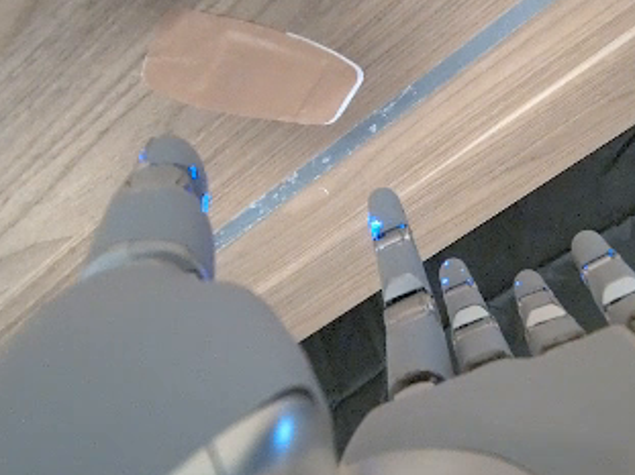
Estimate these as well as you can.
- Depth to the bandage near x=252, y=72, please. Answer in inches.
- Approximately 8.9 in.
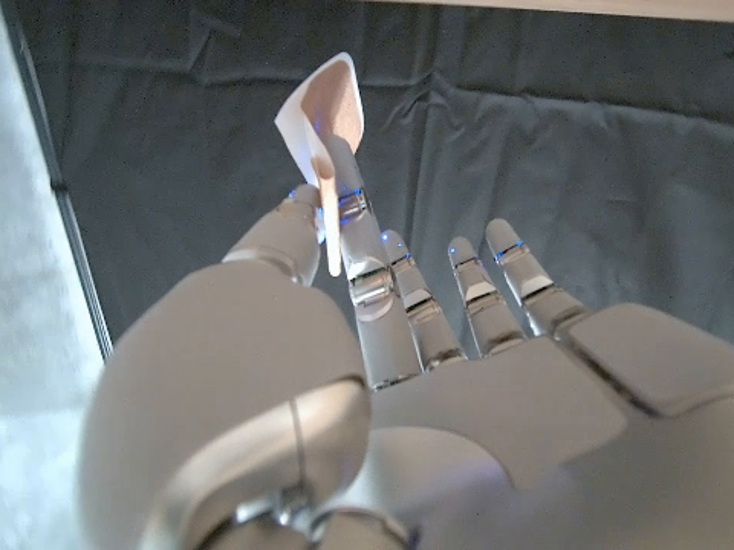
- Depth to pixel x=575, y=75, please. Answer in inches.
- Approximately 14.6 in.
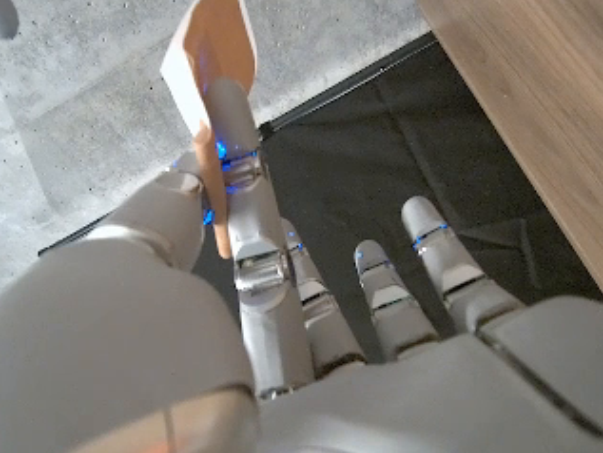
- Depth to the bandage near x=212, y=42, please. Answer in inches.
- Approximately 5.1 in.
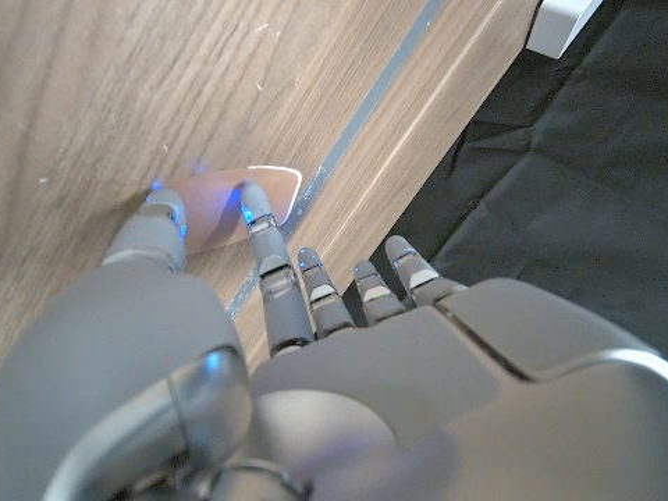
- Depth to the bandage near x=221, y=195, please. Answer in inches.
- Approximately 6.2 in.
